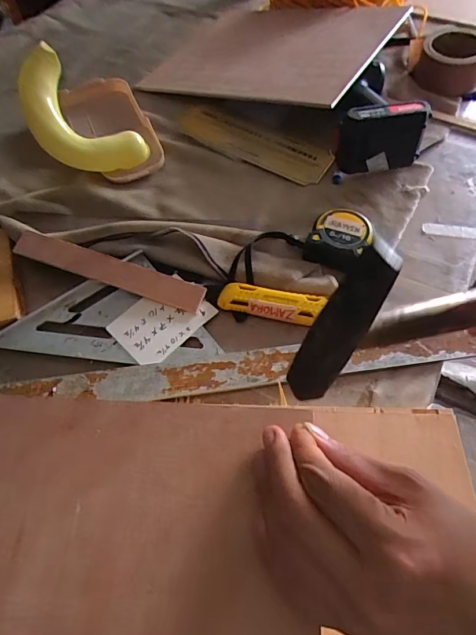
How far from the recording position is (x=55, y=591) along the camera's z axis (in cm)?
20.6

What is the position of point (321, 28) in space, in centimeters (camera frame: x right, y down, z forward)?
(13.1, -45.3, 64.9)

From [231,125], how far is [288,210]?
175 millimetres

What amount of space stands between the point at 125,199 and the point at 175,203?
0.062 metres

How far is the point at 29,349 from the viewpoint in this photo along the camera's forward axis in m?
0.419

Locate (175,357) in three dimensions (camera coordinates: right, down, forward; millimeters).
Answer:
(-62, 39, 407)

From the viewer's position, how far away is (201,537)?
0.217 metres

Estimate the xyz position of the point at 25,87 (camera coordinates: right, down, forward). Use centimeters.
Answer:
(-24.3, -26.4, 47.6)

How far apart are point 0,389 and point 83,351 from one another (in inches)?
3.16

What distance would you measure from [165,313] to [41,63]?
1.073 feet

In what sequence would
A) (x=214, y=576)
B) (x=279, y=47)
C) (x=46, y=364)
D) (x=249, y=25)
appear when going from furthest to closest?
(x=249, y=25), (x=279, y=47), (x=46, y=364), (x=214, y=576)

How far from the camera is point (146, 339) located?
1.374ft

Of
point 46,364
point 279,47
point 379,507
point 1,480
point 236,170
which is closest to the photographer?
point 379,507

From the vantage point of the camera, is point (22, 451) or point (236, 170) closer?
point (22, 451)

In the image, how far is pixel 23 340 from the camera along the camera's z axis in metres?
0.420

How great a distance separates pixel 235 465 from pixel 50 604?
112 millimetres

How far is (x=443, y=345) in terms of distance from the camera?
0.406 meters

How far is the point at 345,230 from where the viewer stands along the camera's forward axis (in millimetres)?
457

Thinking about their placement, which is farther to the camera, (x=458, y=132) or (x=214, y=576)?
(x=458, y=132)

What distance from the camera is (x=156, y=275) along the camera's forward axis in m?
0.444

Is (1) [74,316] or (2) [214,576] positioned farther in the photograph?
(1) [74,316]

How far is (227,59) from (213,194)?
11.01 inches

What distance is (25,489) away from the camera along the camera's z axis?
232mm
